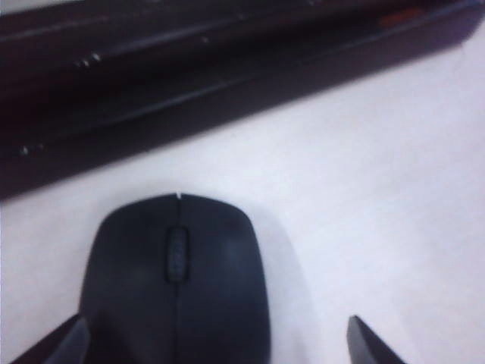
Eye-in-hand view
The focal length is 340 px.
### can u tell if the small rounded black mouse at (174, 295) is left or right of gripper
left

